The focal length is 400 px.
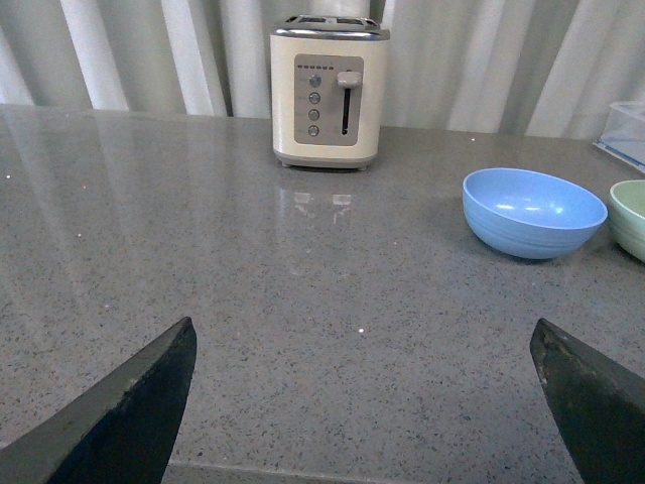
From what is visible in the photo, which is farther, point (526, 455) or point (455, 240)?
point (455, 240)

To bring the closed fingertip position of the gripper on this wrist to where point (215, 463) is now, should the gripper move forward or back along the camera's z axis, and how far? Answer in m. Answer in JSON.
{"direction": "forward", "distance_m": 0.111}

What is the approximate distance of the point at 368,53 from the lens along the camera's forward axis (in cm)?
47.8

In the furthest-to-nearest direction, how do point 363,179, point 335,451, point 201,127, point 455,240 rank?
point 201,127 > point 363,179 > point 455,240 > point 335,451

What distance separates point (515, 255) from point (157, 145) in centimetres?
55.1

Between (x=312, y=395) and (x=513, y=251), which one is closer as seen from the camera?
(x=312, y=395)

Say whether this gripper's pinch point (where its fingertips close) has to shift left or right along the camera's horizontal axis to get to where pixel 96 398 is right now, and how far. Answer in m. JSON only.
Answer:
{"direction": "left", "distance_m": 0.049}

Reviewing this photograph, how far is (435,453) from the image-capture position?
0.727 ft

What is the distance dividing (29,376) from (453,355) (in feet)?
0.933

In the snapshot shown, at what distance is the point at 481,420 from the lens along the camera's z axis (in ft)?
0.789

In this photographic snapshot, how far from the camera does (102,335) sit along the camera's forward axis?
0.292 m

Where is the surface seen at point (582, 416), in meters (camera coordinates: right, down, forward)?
(0.054, 0.035, 0.083)

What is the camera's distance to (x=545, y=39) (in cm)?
70.0

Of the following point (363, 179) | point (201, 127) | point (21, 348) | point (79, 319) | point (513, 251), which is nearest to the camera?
point (21, 348)

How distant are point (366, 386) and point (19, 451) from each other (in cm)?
22.1

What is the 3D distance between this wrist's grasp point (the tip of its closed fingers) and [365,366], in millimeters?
183

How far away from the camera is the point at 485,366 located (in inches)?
10.94

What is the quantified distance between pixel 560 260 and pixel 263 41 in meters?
0.604

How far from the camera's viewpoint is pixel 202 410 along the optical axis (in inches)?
9.46

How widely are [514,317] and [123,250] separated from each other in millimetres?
359

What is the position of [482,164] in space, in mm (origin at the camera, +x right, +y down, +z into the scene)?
(253, -131, 634)

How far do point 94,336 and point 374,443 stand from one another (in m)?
0.211

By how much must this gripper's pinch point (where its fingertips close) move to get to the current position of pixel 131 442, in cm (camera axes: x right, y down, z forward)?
(-4.3, 1.4, -2.9)

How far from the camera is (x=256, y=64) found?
2.398 ft

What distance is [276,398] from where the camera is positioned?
249mm

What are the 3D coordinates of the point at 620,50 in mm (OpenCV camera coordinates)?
(514, -340, 688)

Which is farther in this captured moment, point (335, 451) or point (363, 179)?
point (363, 179)
